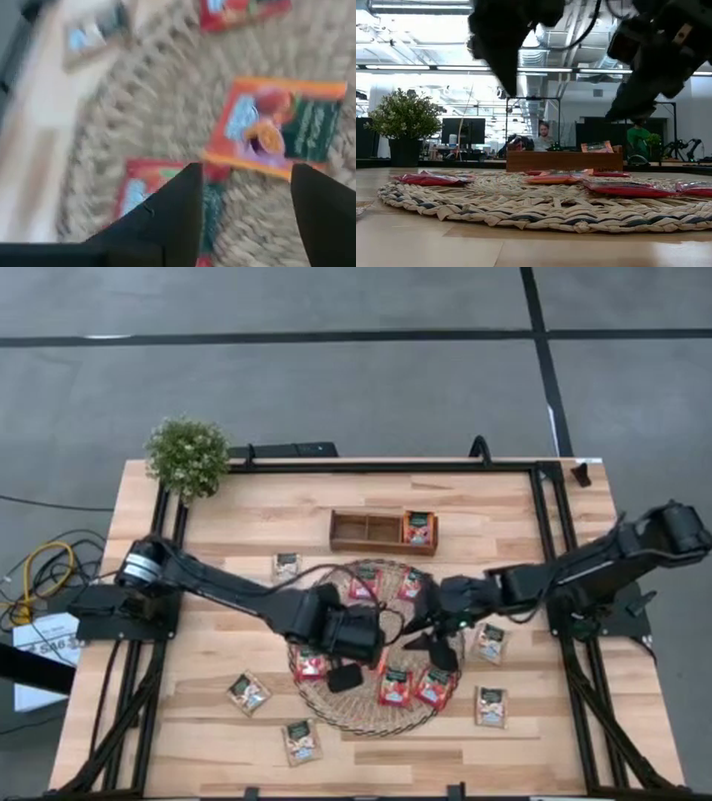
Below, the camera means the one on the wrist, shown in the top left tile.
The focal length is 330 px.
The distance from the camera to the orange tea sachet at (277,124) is 19.9 centimetres.
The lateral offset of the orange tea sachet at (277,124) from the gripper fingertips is 2.6 centimetres right.
